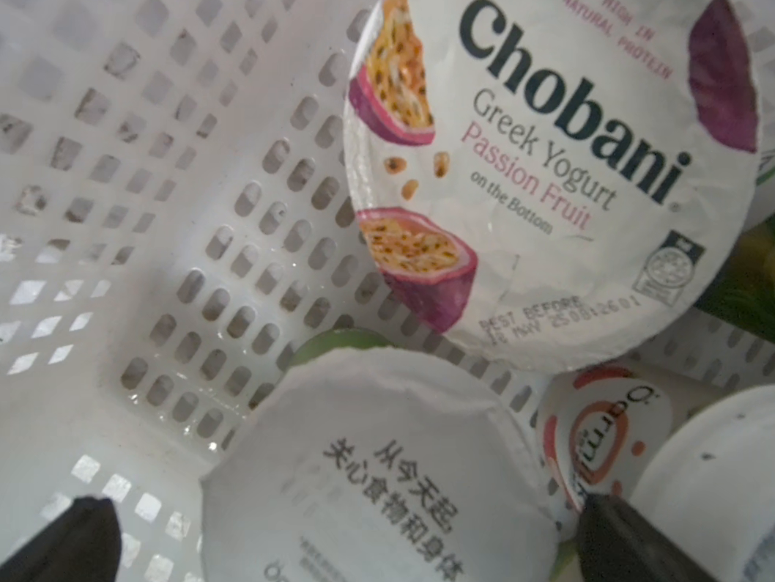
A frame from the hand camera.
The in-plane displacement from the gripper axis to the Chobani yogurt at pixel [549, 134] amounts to 4.7 cm to the right and 5.7 cm up.
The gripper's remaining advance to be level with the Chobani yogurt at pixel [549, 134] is 5.4 cm.
